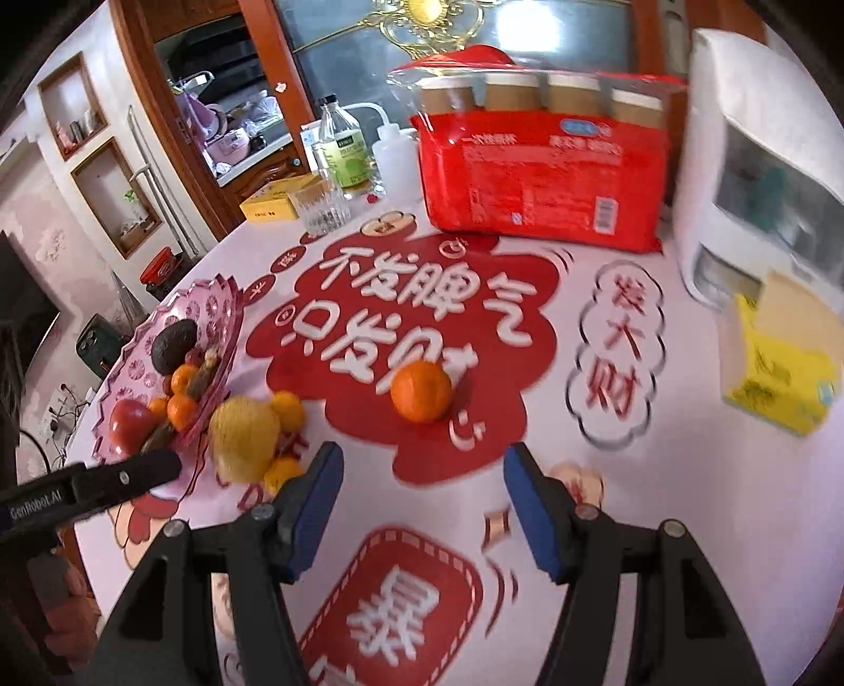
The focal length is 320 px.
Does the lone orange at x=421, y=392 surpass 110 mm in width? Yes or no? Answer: no
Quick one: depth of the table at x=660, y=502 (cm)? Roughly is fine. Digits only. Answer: 17
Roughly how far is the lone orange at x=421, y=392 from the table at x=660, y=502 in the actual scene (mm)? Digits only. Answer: 194
